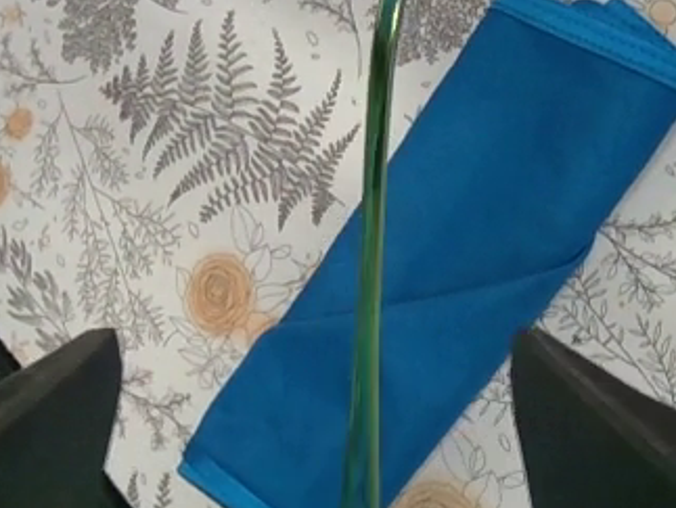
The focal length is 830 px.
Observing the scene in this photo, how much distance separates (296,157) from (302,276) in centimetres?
5.6

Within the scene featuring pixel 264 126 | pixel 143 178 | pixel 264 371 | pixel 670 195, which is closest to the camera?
pixel 670 195

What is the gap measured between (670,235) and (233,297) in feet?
0.639

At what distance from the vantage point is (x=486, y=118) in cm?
32.3

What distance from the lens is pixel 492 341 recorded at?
1.034ft

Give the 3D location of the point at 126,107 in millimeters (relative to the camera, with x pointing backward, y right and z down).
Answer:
(-432, -112, -77)

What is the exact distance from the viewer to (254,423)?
35.0cm

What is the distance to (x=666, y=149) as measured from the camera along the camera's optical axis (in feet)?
1.013

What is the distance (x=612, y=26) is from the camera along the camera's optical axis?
292mm

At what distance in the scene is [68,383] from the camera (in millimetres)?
118

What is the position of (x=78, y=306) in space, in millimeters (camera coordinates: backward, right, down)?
(-435, -138, 28)

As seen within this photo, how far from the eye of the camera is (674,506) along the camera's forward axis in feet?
0.268

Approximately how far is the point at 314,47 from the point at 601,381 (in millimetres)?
295

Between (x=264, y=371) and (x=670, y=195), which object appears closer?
(x=670, y=195)

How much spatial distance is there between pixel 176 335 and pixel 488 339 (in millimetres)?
163

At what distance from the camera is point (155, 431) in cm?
40.6

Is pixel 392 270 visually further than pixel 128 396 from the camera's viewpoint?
No

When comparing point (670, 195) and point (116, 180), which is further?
point (116, 180)

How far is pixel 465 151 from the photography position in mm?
328

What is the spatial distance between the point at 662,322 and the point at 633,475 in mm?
229

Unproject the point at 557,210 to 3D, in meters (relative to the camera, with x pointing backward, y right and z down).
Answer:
(-0.304, 0.081, -0.016)

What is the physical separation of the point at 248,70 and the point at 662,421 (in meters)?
0.329

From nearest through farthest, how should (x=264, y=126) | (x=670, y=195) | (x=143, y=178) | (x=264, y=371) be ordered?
(x=670, y=195)
(x=264, y=371)
(x=264, y=126)
(x=143, y=178)
